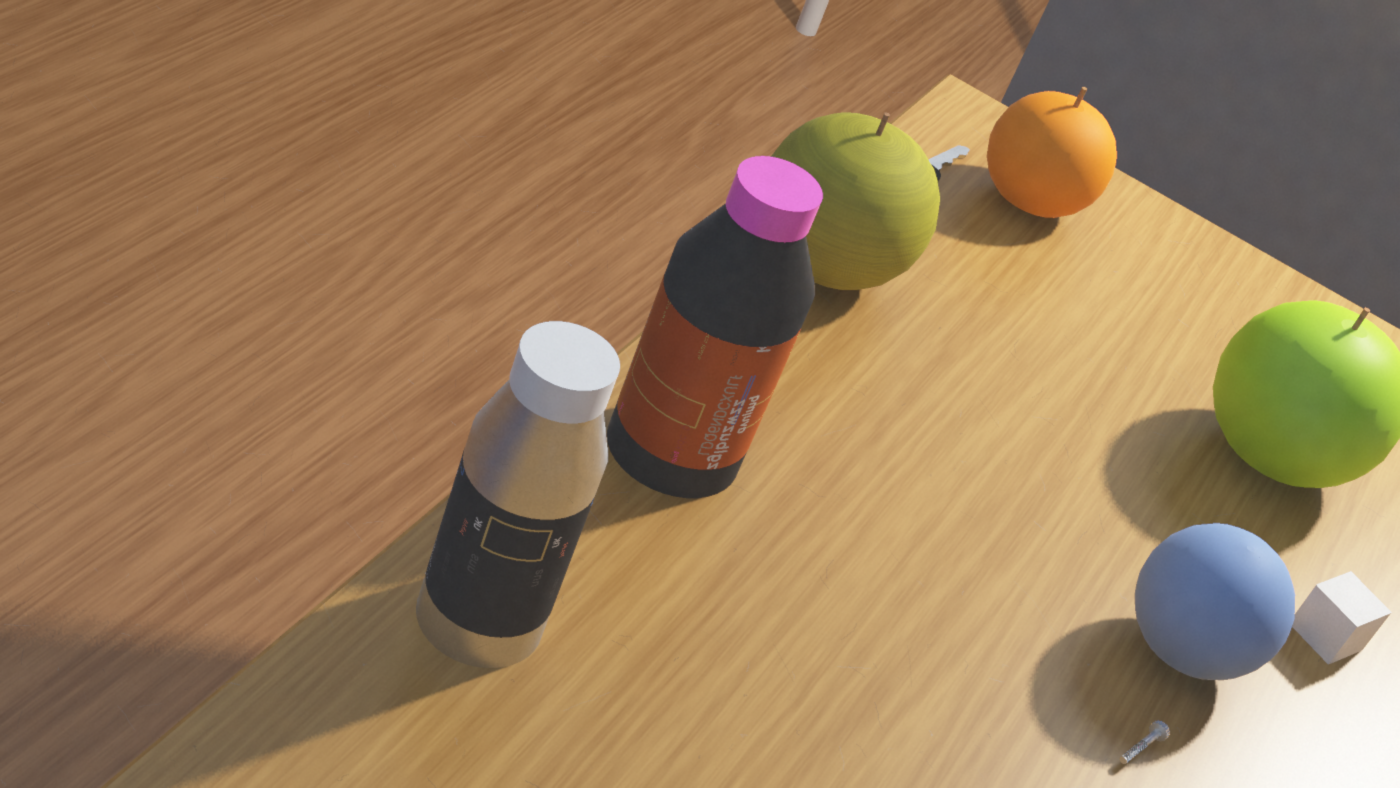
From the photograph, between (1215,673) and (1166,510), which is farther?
(1166,510)

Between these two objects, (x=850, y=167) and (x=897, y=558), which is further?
(x=850, y=167)

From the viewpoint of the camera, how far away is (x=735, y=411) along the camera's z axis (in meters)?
0.70

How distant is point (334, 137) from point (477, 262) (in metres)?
0.23

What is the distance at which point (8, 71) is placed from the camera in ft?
6.62

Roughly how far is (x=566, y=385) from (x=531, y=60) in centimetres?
182.0

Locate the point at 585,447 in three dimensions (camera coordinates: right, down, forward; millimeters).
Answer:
(-34, 16, 584)

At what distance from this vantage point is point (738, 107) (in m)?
2.40

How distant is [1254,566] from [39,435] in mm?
1220

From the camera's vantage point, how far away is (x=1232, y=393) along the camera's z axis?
0.82 metres

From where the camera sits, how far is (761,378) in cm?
69.0

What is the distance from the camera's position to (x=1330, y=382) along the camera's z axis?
2.602ft

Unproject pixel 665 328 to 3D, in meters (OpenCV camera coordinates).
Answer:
(-0.012, -0.023, 0.685)

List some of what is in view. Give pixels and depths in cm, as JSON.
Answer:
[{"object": "bolt", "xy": [1155, 733], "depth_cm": 69.7}, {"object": "bottle", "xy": [520, 499], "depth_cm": 58.5}]

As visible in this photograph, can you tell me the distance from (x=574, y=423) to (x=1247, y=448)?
357 millimetres

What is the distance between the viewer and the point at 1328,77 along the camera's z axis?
1158 millimetres

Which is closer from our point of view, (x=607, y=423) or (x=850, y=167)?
(x=607, y=423)

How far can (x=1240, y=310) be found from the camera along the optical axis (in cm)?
93.7
